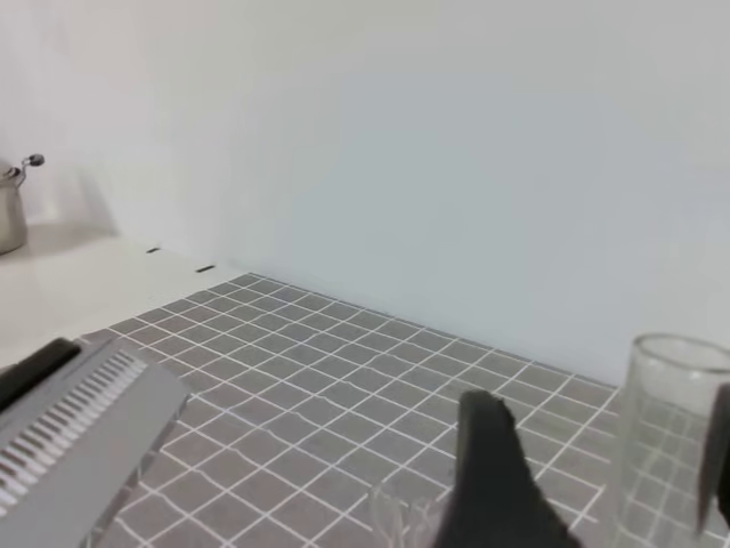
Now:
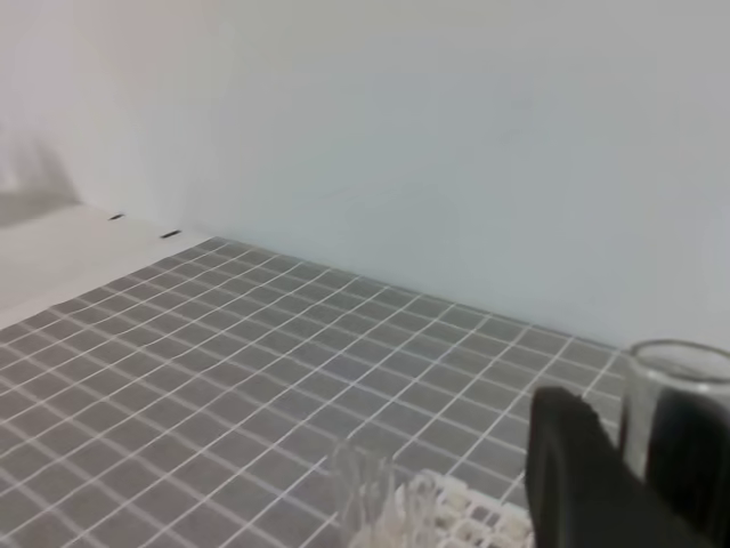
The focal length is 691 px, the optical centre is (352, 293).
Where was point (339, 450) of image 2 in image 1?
[377, 496]
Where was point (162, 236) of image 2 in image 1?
[198, 270]
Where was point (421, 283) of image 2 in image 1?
[459, 326]
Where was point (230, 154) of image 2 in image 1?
[270, 190]
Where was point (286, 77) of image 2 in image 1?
[330, 114]
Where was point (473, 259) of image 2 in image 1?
[515, 303]
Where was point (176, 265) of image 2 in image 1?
[210, 298]
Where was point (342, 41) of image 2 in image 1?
[388, 80]
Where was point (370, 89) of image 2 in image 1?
[414, 128]
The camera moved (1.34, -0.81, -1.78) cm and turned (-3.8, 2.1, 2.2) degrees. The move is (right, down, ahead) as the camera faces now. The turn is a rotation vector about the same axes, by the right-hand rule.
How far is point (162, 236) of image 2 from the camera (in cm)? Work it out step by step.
Match in image 1: (198, 270)
Lens distortion: small
With the camera's turn undone = (198, 270) rotated by (3.8, -2.1, -2.2) degrees = (169, 230)
Shift in x = 169 - 162 = 7 px, too small to triangulate
Depth ≈ 109.8 cm
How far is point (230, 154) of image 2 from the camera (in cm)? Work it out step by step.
Match in image 1: (270, 190)
Lens distortion: small
With the camera's turn undone = (270, 190) rotated by (3.8, -2.1, -2.2) degrees = (238, 146)
Shift in x = 238 - 230 = 8 px, too small to triangulate
Depth ≈ 97.7 cm
